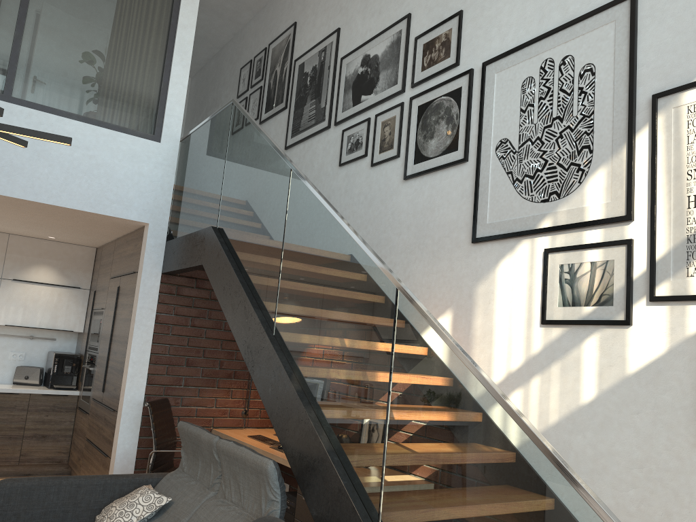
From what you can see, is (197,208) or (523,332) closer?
(523,332)

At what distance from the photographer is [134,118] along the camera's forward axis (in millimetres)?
5058

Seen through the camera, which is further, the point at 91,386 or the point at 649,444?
the point at 91,386

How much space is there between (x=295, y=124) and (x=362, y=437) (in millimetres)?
4260

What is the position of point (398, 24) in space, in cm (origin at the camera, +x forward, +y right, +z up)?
(480, 40, 188)

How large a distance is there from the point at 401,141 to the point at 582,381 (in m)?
2.31

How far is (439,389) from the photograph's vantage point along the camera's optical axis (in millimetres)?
2115

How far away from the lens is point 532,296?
3287mm

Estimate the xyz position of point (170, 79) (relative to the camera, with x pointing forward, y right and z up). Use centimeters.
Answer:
(520, -153, 156)

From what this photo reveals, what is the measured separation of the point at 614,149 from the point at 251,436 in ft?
11.3

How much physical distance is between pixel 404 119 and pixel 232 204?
4.84ft

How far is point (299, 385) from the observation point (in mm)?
2918

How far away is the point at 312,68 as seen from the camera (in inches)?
235

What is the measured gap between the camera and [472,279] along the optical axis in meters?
3.69

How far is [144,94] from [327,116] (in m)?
1.60

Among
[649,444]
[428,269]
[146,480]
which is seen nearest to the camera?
[649,444]

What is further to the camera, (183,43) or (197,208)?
(183,43)

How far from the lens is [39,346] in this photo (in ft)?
21.7

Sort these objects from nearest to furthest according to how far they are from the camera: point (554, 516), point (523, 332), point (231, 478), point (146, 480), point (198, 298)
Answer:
point (554, 516), point (231, 478), point (523, 332), point (146, 480), point (198, 298)

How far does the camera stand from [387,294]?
245cm

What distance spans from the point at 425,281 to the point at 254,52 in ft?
15.2

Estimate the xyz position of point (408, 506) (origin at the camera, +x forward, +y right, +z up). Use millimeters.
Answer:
(2150, 215, -877)

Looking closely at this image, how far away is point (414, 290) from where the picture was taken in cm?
413
